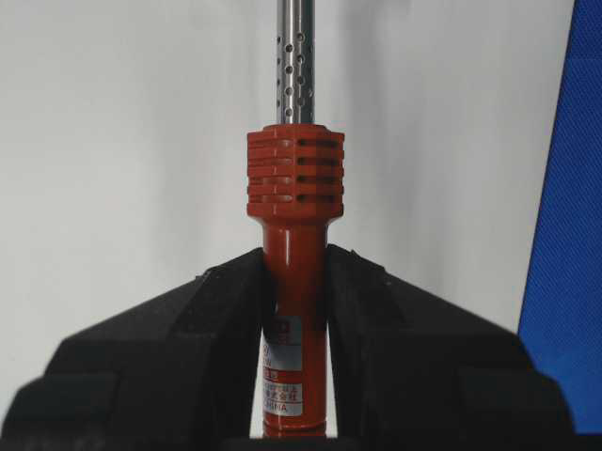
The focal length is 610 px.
Judging by eye, the soldering iron at pixel column 293, row 235 is 5.9 inches from the camera.
Measured from the camera, pixel column 247, row 231 is 8.9 inches away.
Measured from the camera, pixel column 591, row 371 is 11.5 inches away.
The soldering iron at pixel column 293, row 235 and pixel column 217, row 157 sit about 2.9 inches from each other.
